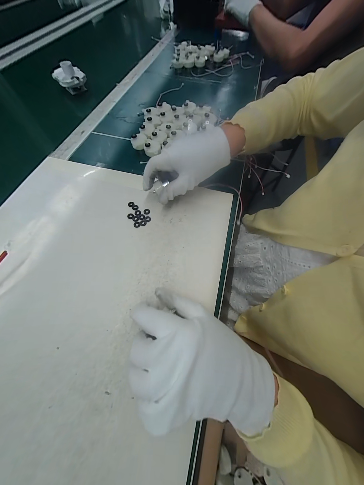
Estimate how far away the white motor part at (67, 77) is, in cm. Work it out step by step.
Endpoints: (57, 67), (86, 90)
True span ≈ 9.8 cm
Span in pixels = √((86 - 57)² + (90 - 67)²) = 37 px
Focal length ≈ 160 px
Depth = focal length · true span / span in pixels = 160 · 9.8 / 37 = 42.4 cm
